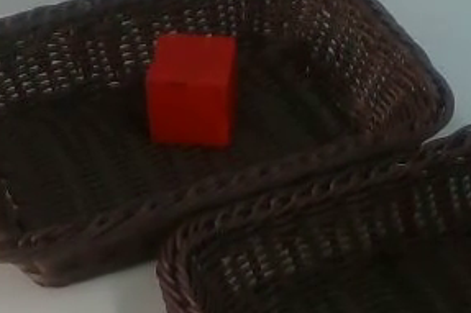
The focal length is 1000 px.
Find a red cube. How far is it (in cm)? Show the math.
Position in the image: (191, 82)
Endpoints: (191, 35), (191, 143)
Size in the image = 143 - 35 = 108 px
True size: about 6.6 cm
Distance from the camera = focal length * true size / size in the image = 1000 * 6.6 / 108 = 61.1 cm
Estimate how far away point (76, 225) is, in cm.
50.5
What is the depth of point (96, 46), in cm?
64.3
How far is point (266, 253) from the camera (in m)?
0.536
